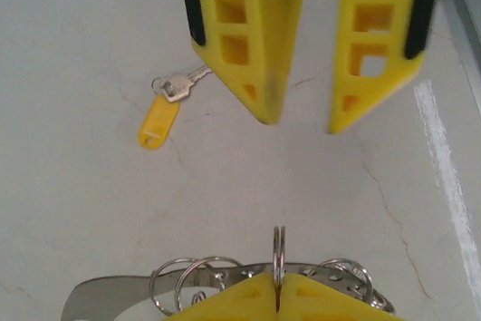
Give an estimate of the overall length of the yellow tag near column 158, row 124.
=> approximately 0.040m
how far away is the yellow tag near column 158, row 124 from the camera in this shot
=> approximately 0.279m
